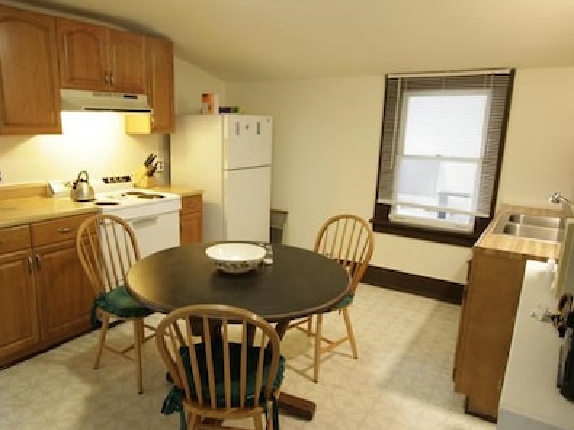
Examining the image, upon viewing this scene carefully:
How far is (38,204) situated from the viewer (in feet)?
8.99

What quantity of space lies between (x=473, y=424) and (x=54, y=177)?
3.16m

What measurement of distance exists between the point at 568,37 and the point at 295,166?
7.83 ft

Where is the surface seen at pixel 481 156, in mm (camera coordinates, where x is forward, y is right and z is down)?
(3542, 1539, -467)

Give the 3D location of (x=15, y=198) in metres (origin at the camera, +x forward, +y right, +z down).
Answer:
(2.85, -1.92, -0.12)

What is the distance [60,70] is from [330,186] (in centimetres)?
254

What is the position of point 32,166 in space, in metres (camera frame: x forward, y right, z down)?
(2.96, -1.86, -0.35)

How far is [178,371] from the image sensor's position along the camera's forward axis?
1550 mm

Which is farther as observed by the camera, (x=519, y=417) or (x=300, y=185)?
(x=300, y=185)

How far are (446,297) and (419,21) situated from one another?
2.27 metres

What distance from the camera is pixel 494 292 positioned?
223cm

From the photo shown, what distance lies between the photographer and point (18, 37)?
250 centimetres

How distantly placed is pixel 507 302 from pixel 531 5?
5.22 feet

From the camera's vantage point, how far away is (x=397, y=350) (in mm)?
2898

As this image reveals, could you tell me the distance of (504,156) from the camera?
11.3 ft

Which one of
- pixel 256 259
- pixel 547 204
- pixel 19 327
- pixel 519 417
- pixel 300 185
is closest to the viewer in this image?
pixel 519 417

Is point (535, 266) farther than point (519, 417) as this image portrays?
Yes

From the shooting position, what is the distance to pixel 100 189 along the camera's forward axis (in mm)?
3412

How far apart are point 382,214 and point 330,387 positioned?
197cm

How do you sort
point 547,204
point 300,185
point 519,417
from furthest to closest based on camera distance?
point 300,185 → point 547,204 → point 519,417

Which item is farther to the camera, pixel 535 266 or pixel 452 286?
pixel 452 286

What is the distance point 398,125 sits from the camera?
3823 mm

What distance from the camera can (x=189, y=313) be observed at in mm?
1375
